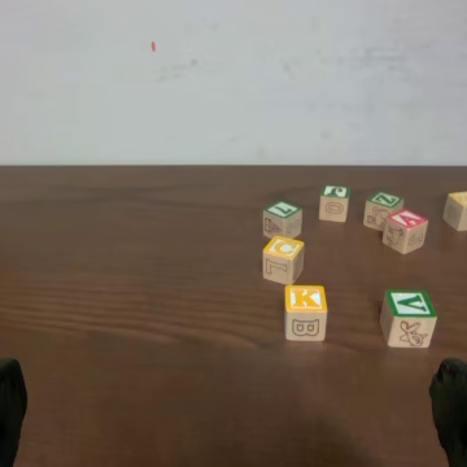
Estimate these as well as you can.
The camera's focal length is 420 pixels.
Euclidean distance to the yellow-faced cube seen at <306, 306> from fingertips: 22.5 cm
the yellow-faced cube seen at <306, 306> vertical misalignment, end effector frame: down 11.3 cm
